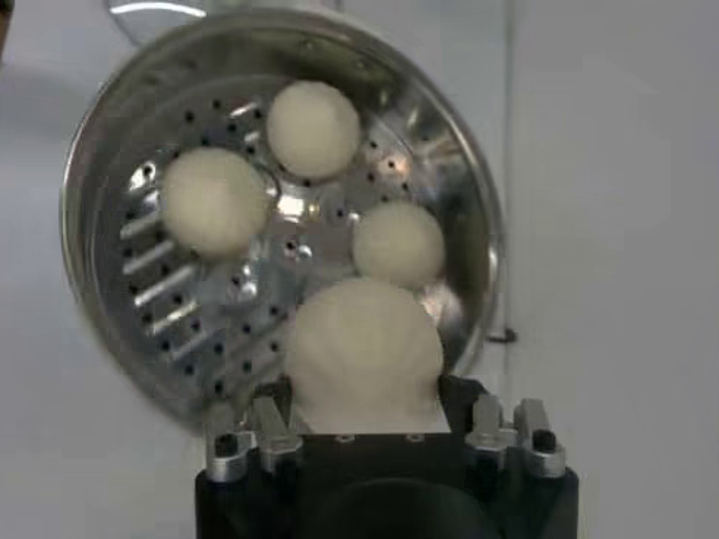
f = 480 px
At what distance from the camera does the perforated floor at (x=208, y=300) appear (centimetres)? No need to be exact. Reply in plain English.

From the viewpoint of this photo, the perforated floor at (x=208, y=300) is 35 centimetres away.

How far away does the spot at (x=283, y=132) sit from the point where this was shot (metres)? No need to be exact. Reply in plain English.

The camera is separated from the spot at (x=283, y=132) by 0.34 metres.

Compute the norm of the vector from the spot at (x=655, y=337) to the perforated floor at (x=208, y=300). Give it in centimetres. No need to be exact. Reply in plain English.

A straight line from the spot at (x=655, y=337) to the perforated floor at (x=208, y=300) would be 40 centimetres long.

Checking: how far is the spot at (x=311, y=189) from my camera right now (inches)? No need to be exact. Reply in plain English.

The spot at (x=311, y=189) has a depth from the camera of 15 inches.

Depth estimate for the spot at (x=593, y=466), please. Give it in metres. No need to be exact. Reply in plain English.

Relative to the camera, the spot at (x=593, y=466) sits at a depth of 0.49 metres.

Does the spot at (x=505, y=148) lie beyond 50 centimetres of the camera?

yes

